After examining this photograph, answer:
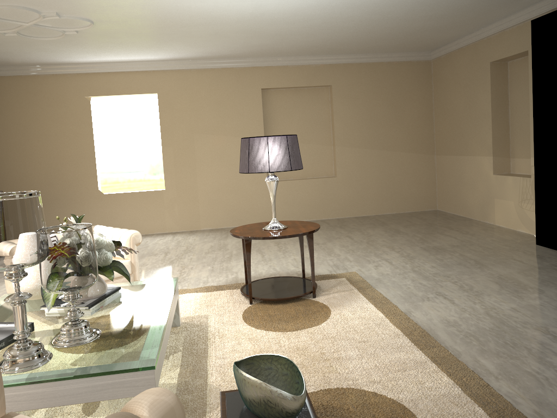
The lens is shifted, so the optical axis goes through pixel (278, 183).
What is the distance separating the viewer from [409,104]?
715 centimetres

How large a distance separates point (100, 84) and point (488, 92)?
4.99 meters

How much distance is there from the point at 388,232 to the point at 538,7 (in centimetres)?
283

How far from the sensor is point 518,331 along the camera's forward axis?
8.84ft

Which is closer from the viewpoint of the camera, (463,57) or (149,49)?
(149,49)

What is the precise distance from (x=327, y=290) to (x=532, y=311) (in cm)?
136

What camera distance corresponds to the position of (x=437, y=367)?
231cm

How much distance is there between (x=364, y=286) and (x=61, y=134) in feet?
15.8

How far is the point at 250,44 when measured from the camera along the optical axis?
5898 millimetres

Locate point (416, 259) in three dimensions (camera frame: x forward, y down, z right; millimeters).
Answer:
(4424, 699, 1271)

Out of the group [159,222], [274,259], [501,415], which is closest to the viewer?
[501,415]

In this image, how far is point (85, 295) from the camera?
2.55m

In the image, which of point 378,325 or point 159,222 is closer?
point 378,325

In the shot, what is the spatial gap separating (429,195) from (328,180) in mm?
1589

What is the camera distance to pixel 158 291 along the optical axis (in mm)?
6517

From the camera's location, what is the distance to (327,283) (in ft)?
12.4

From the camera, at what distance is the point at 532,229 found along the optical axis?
5.16 metres

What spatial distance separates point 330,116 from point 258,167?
4008mm

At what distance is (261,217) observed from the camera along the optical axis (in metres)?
6.96

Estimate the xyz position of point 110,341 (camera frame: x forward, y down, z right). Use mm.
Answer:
(6458, 2122, -2250)

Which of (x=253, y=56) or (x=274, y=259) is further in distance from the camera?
(x=253, y=56)

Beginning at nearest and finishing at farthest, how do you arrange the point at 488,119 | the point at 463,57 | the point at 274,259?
the point at 274,259 < the point at 488,119 < the point at 463,57

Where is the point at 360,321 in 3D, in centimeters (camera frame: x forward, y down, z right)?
(294, 85, 50)
